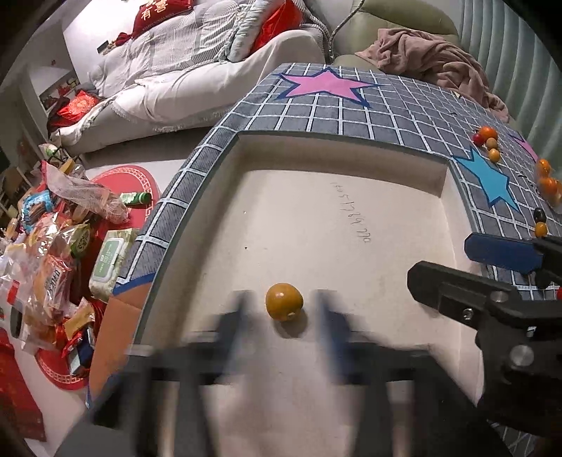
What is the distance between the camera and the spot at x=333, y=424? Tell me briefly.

The depth of the spot at x=333, y=424 is 0.089 m.

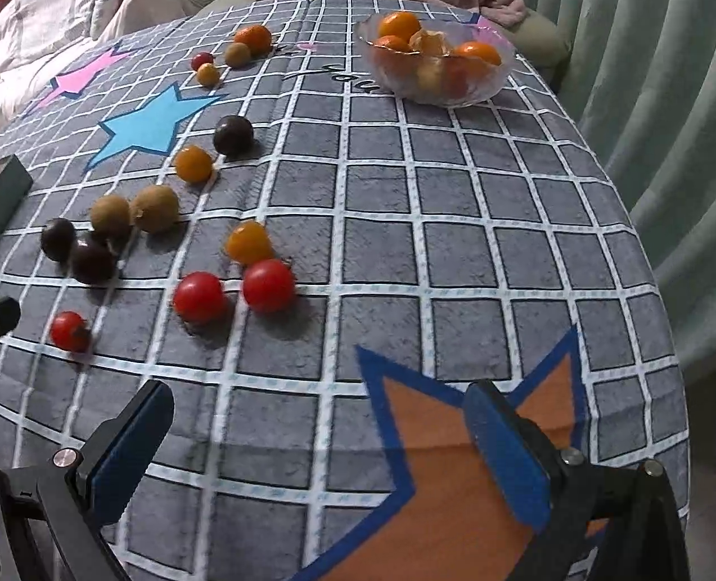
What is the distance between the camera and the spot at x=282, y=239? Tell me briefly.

The depth of the spot at x=282, y=239 is 0.161 m.

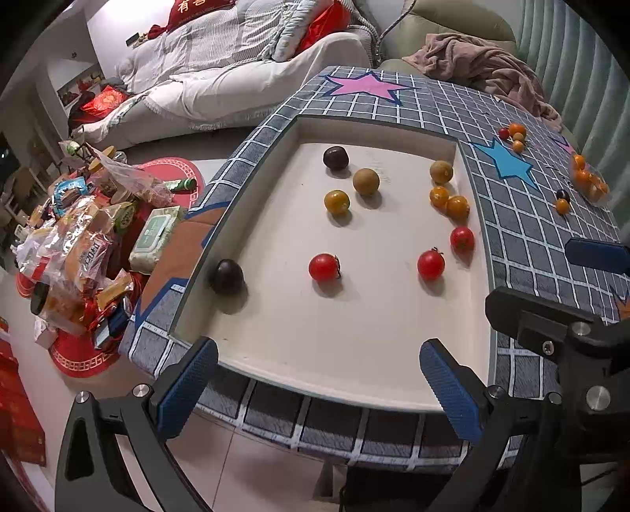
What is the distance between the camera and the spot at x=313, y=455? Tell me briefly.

The depth of the spot at x=313, y=455 is 0.124 m.

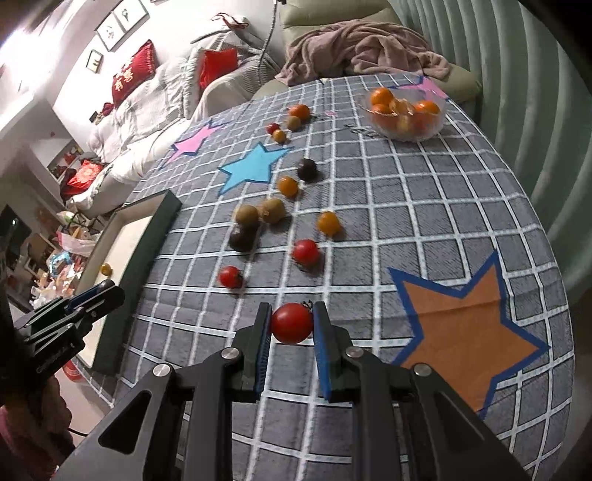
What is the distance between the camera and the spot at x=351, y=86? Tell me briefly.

The depth of the spot at x=351, y=86 is 0.416 m.

